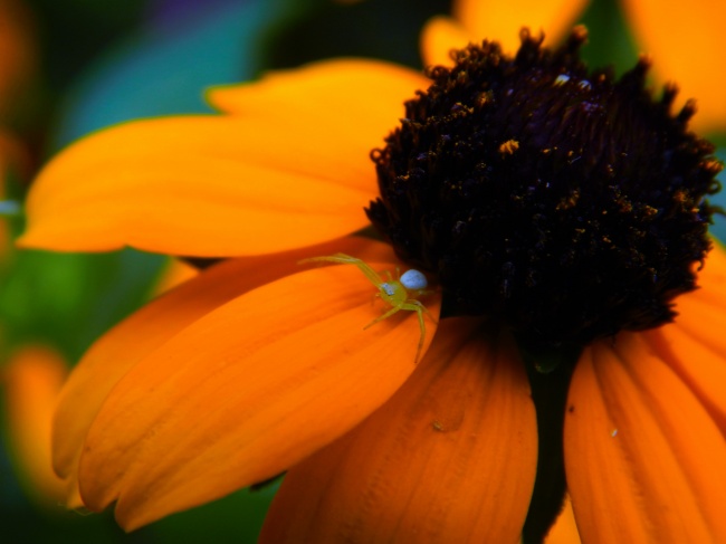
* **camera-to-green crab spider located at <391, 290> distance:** 0.064 m
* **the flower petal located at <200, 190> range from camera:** 0.069 m
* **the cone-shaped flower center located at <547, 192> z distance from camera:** 0.065 m
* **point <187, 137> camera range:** 0.073 m
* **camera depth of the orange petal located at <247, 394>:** 0.059 m
